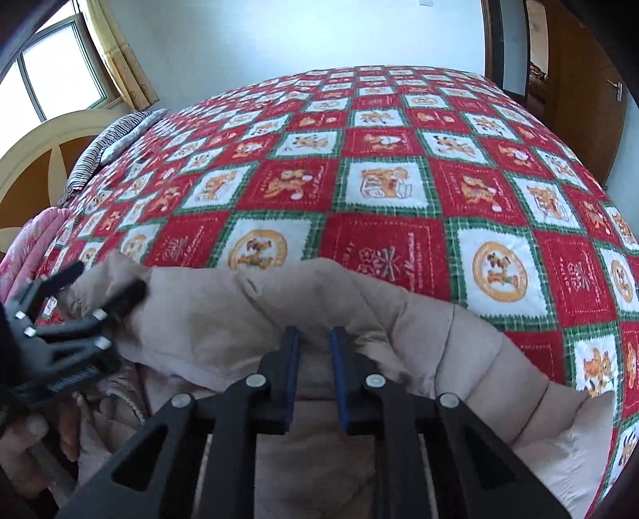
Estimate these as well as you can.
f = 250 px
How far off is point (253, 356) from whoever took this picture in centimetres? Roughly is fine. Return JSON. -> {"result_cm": 12}
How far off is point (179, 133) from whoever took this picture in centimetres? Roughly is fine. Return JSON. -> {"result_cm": 54}
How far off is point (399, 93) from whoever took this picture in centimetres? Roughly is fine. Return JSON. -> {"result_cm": 39}
